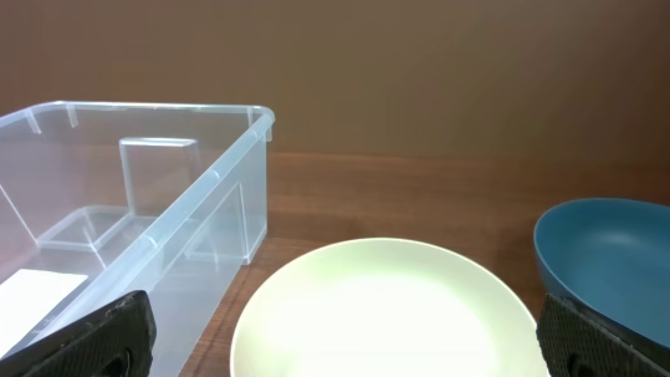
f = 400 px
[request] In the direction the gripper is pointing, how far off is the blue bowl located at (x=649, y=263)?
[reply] about 0.241m
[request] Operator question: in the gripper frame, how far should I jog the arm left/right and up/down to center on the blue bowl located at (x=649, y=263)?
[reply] right by 0.281m, down by 0.176m
